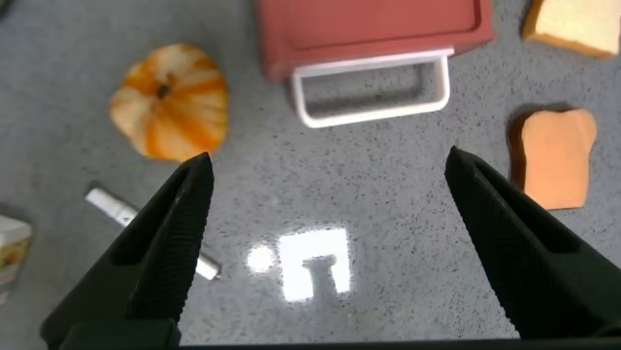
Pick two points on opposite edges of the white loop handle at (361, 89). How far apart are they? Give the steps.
Actual size ≈ 14.9 cm
Endpoints: (294, 99), (449, 78)
Apparent size = √((449 - 294)² + (99 - 78)²) = 156 px
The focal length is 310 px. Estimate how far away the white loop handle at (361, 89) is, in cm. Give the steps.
Distance from the camera = focal length · actual size / apparent size = 310 · 14.9 / 156 = 29.6 cm
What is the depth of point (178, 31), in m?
0.303
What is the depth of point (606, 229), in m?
0.394
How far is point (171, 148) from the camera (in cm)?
27.4
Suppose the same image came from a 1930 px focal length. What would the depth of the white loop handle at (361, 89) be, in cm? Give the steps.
Distance from the camera = focal length · actual size / apparent size = 1930 · 14.9 / 156 = 184.3 cm
